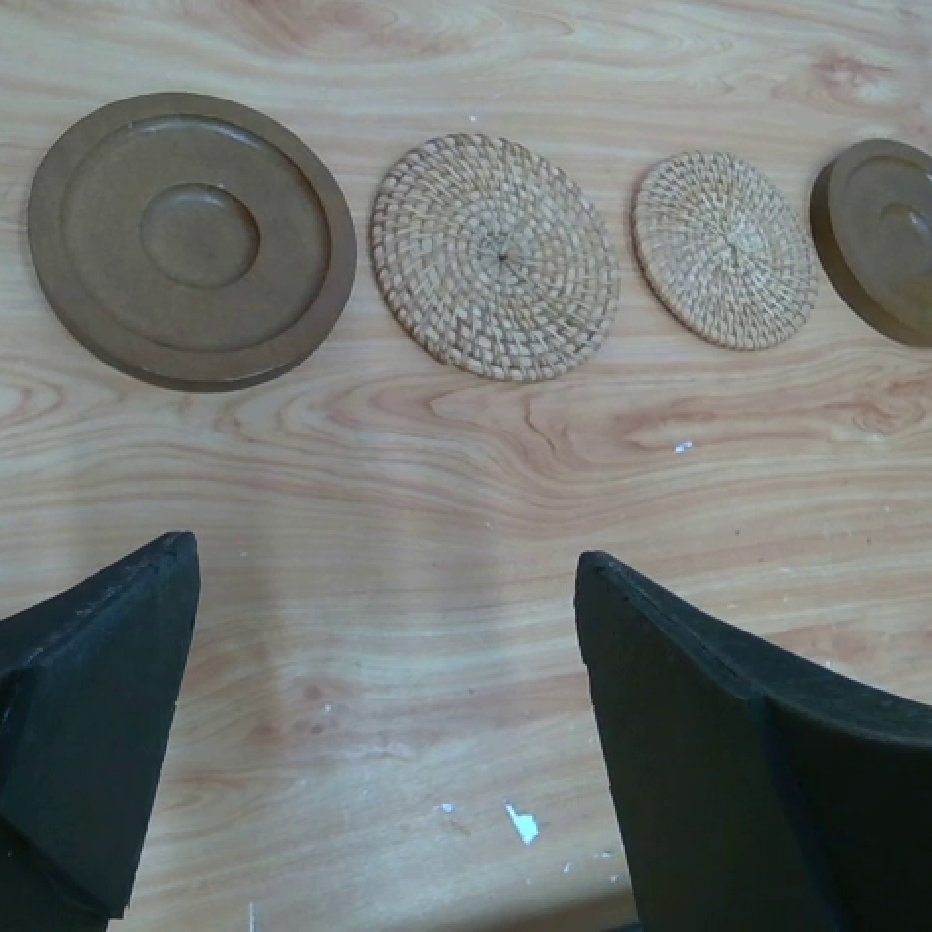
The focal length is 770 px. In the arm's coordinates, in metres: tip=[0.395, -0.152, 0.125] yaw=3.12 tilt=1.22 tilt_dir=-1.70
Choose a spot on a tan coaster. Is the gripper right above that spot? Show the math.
Tan coaster: pixel (491, 257)
Spot straight below the gripper: (288, 625)
Error right in the picture ~ 0.069 m
Error up in the picture ~ 0.146 m
Picture right, in the arm's axes = (cos(yaw), sin(yaw)) = (cos(3.12), sin(3.12)) = (-1.000, 0.022)
Picture up, in the arm's axes = (-sin(yaw), cos(yaw)) = (-0.022, -1.000)
Move = error right * picture right + error up * picture up = 0.069 * (-1.000, 0.022) + 0.146 * (-0.022, -1.000) = (-0.072, -0.144) m
New position = tip + move = (0.395, -0.152) + (-0.072, -0.144) = (0.323, -0.296) m
Length of the move = sqrt((-0.072)**2 + (-0.144)**2) = 0.161 m
Lined up (within 0.02 m)? 0.161 >= 0.02, so no
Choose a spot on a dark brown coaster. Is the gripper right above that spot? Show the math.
Dark brown coaster: pixel (190, 231)
Spot straight below the gripper: (288, 625)
Error right in the picture ~ -0.046 m
Error up in the picture ~ 0.130 m
Picture right, in the arm's axes = (cos(yaw), sin(yaw)) = (cos(3.12), sin(3.12)) = (-1.000, 0.022)
Picture up, in the arm's axes = (-sin(yaw), cos(yaw)) = (-0.022, -1.000)
Move = error right * picture right + error up * picture up = -0.046 * (-1.000, 0.022) + 0.130 * (-0.022, -1.000) = (0.043, -0.131) m
New position = tip + move = (0.395, -0.152) + (0.043, -0.131) = (0.438, -0.283) m
Length of the move = sqrt(0.043**2 + (-0.131)**2) = 0.138 m
Lined up (within 0.02 m)? 0.138 >= 0.02, so no
